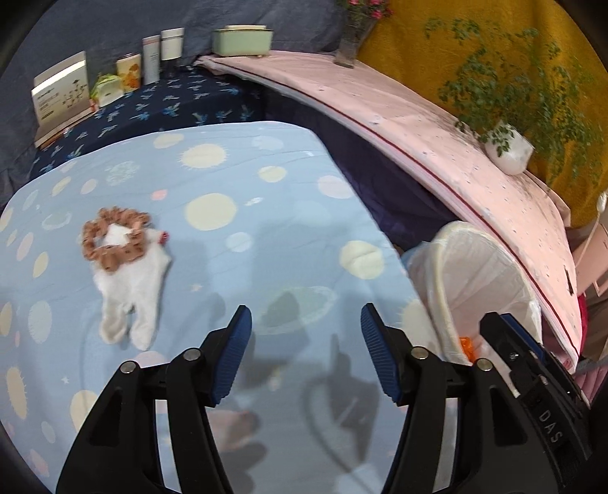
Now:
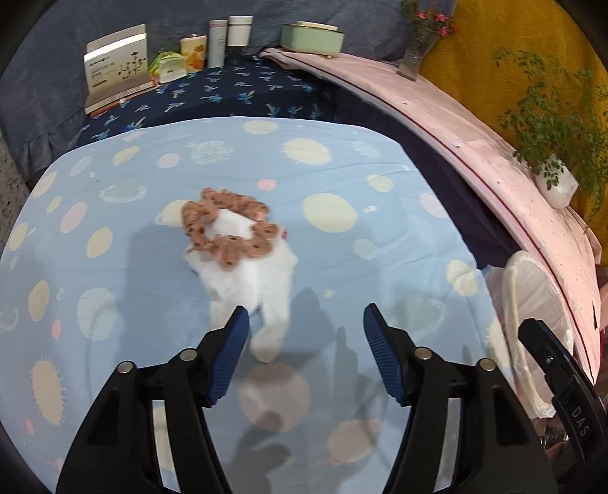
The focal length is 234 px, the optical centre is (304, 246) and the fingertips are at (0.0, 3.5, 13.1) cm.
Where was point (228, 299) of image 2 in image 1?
[110, 299]
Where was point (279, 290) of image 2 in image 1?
[150, 287]
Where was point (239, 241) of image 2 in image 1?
[114, 249]
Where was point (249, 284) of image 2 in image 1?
[126, 284]
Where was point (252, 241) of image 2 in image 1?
[124, 247]
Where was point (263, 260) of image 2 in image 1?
[137, 263]
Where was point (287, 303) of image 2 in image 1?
[156, 299]
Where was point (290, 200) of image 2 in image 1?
[175, 206]
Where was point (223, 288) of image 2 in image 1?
[106, 290]
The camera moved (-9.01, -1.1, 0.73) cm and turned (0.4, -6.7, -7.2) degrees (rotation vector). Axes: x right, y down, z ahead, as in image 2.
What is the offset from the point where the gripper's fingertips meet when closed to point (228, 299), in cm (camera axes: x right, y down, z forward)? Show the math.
Same point in image 1: (110, 299)
Lens distortion: too large to triangulate
Estimated depth: about 14.1 cm
Right of the camera: about -4.9 cm
Down from the camera: about 3.4 cm
Offset = (right, down, depth) - fingertips = (-4.9, 3.4, 14.1) - (0.0, 3.5, 13.1) = (-4.9, -0.1, 1.0) cm
If I closed now, would that point be between the fingertips? maybe
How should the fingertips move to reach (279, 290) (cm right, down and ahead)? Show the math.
Same point in image 1: (150, 287)
Lens distortion: too large to triangulate
Estimated depth: about 16.0 cm
Right of the camera = (x - centre x) * depth / focal length = (279 - 304) * 16.0 / 234 = -1.7 cm
Down from the camera = (y - centre y) * depth / focal length = (290 - 246) * 16.0 / 234 = 3.0 cm
Offset = (right, down, depth) - fingertips = (-1.7, 3.0, 16.0) - (0.0, 3.5, 13.1) = (-1.7, -0.5, 2.9) cm
If I closed now, would that point be between the fingertips? no
